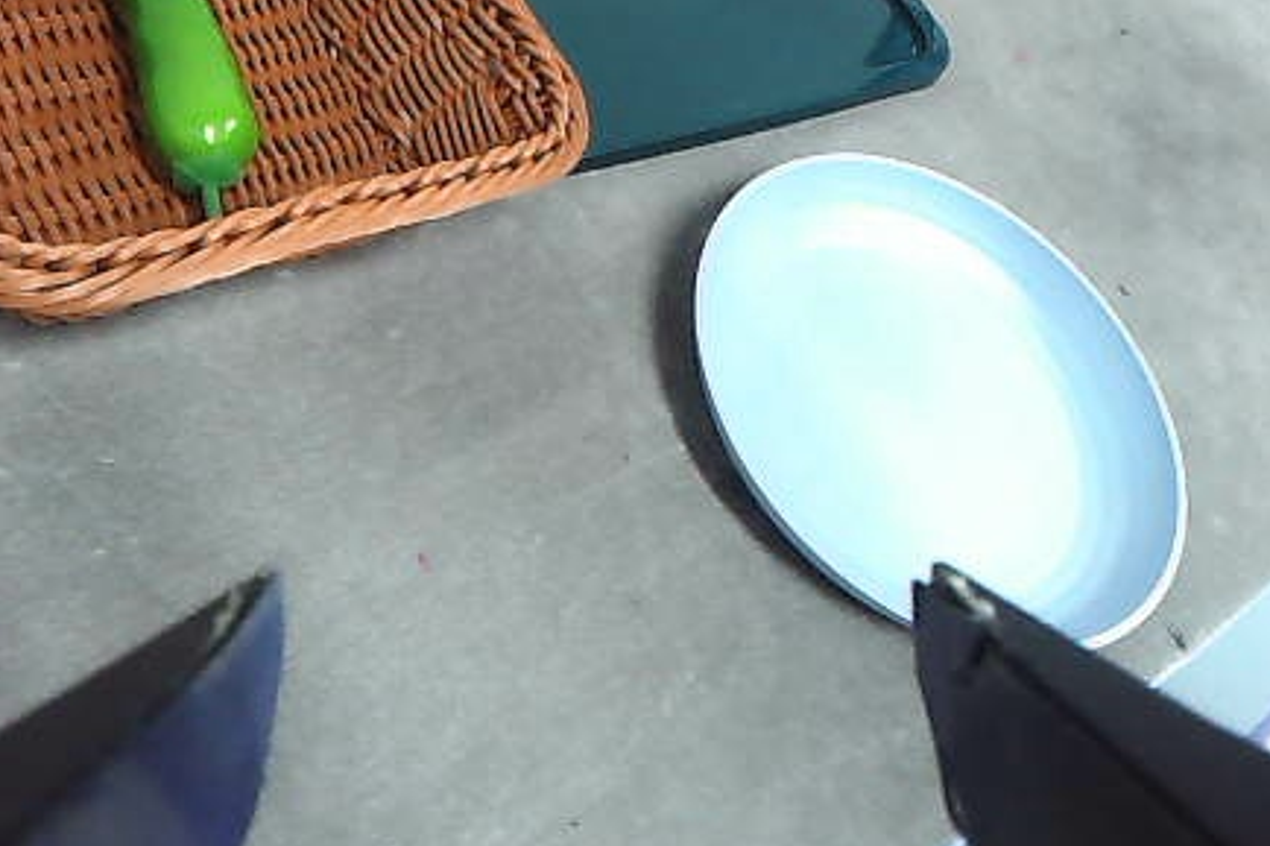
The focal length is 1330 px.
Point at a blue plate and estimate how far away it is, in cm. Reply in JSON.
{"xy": [929, 393], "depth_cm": 49.0}
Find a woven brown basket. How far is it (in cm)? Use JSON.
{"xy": [416, 95], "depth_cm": 43.3}
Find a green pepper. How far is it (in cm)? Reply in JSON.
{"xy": [203, 124], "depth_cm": 37.0}
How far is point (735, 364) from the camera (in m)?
0.458
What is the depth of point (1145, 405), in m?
0.510
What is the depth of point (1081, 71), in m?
0.648
